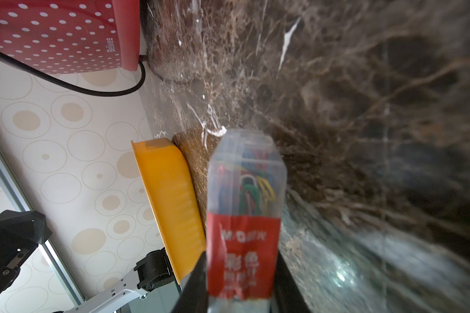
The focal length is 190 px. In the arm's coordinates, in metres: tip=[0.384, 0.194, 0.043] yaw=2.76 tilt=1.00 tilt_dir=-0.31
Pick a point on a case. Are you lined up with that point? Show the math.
Case: at (246, 204)
Where the gripper would land if it went straight down: (288, 227)
Offset right in the image ≈ 0.013 m (as if seen from straight overhead; perspective puts the point's pixel left of the landing spot)
Offset up in the image ≈ 0.048 m
Image right, in the arm's axes = (cos(yaw), sin(yaw)) = (cos(2.76), sin(2.76)) = (-0.928, 0.372)
Image up, in the arm's axes = (-sin(yaw), cos(yaw)) = (-0.372, -0.928)
Move = offset right × image right + offset up × image up = 0.013 × (-0.928, 0.372) + 0.048 × (-0.372, -0.928) = (-0.030, -0.040) m
Target = tip + move = (0.384, 0.194) + (-0.030, -0.040) = (0.354, 0.154) m
Length of the move = √((-0.030)² + (-0.040)²) = 0.050 m
Lined up (within 0.02 m)? 0.050 ≥ 0.02, so no
